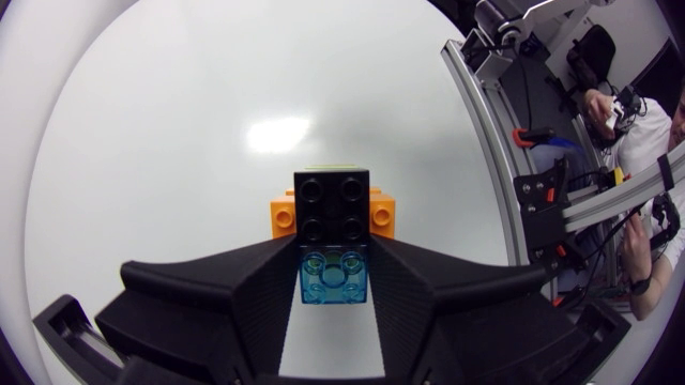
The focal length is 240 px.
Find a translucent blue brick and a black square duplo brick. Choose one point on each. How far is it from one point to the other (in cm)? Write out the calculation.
Translucent blue brick: at (332, 263), depth ≈ 10.5 cm
Black square duplo brick: at (332, 190), depth ≈ 10.6 cm
Difference in the image plane ≈ 3.3 cm
Depth difference = 10.6 - 10.5 = 0.1 cm
Total distance = √(difference in the image plane² + depth difference²) = √(3.3² + 0.1²) = 3.3 cm
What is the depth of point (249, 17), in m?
0.372
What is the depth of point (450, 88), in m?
0.358
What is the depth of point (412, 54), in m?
0.377
